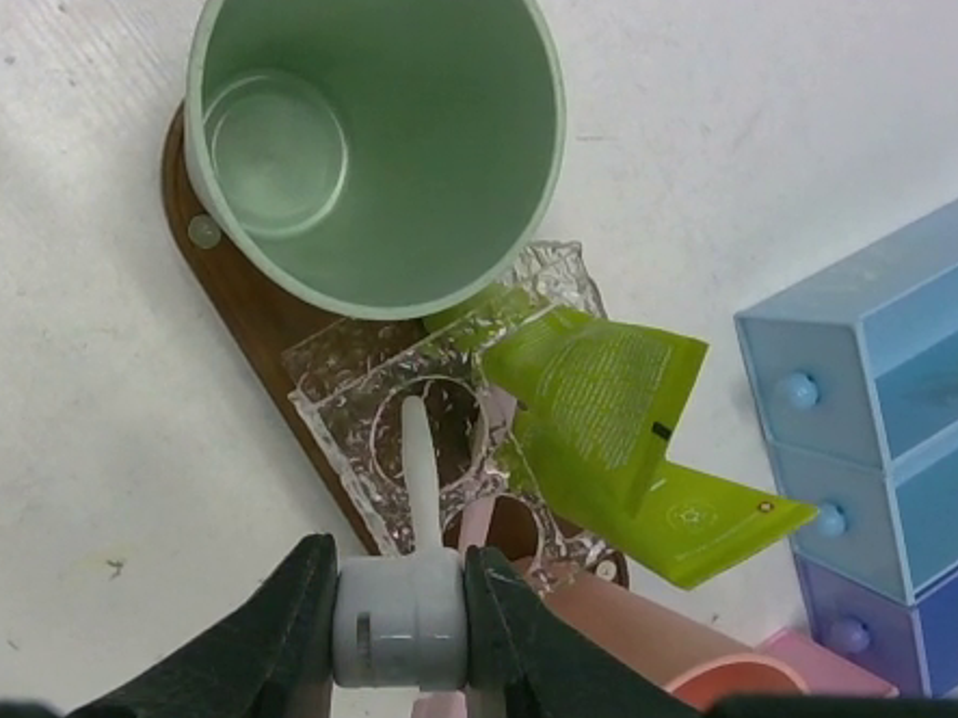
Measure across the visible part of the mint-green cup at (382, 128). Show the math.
True size: about 8.6 cm
Opposite edges: (187, 128), (563, 128)
Size in pixels = 563 - 187 = 376 px
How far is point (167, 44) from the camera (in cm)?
30.2
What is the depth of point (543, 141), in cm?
20.3
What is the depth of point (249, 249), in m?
0.18
